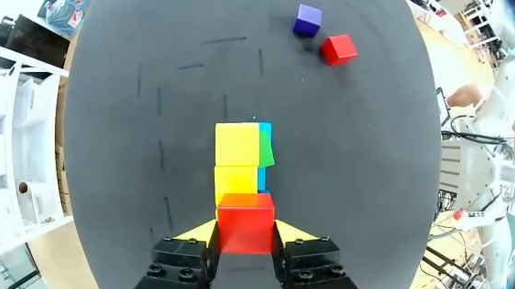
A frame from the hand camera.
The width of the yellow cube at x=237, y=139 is 3.0 cm.
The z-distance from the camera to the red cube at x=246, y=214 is 10.1 cm.
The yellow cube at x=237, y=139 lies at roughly 13.3 cm from the camera.
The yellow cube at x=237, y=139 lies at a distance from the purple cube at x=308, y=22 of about 17.6 cm.
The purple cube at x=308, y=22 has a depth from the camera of 18.6 cm.
